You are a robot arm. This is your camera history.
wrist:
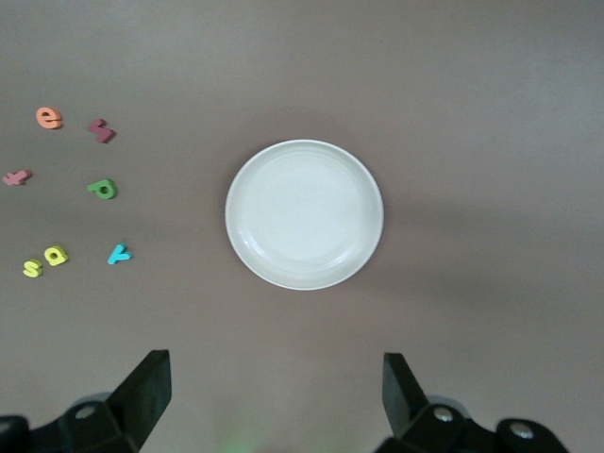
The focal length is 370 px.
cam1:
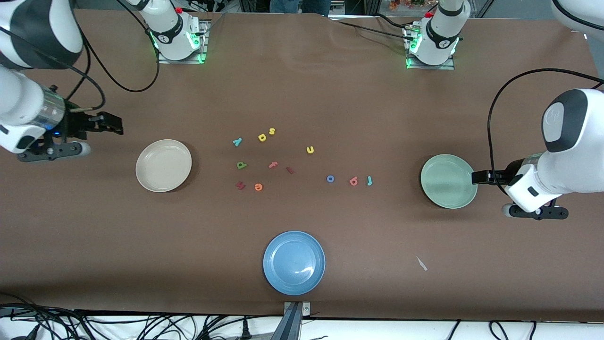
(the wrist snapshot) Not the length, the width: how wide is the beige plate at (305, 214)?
approximately 200 millimetres
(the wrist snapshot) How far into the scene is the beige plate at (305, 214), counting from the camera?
approximately 482 millimetres
